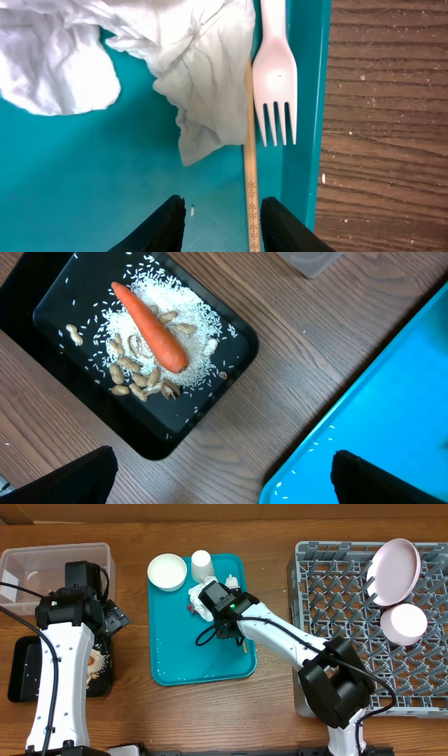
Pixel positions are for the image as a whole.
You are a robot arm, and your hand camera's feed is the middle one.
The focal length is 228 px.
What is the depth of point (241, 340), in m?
0.267
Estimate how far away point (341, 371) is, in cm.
26.0
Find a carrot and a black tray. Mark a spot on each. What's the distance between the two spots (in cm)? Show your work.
Carrot: pixel (151, 325), depth ≈ 24.4 cm
Black tray: pixel (48, 294), depth ≈ 28.4 cm
Gap in the image plane ≈ 15.3 cm
Depth gap = 28.4 - 24.4 = 4.0 cm
Total distance = sqrt(gap in the image plane^2 + depth gap^2) = sqrt(15.3^2 + 4.0^2) = 15.8 cm
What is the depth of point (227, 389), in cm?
26.8
